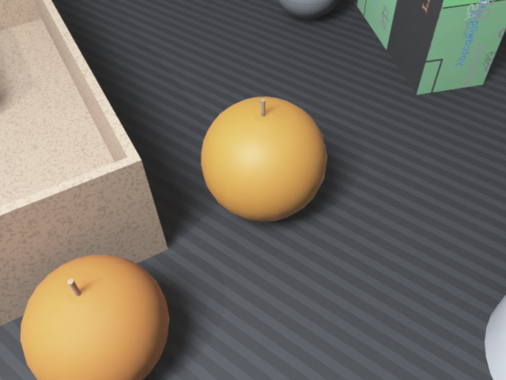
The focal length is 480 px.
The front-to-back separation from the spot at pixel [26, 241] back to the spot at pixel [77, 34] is 8.3 inches.
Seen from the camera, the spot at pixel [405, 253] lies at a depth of 10.7 inches.
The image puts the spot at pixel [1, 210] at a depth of 8.1 inches.
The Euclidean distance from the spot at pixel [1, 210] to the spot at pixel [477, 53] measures 12.6 inches.
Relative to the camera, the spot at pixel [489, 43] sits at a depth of 13.3 inches.
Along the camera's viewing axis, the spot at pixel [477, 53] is 13.5 inches out.
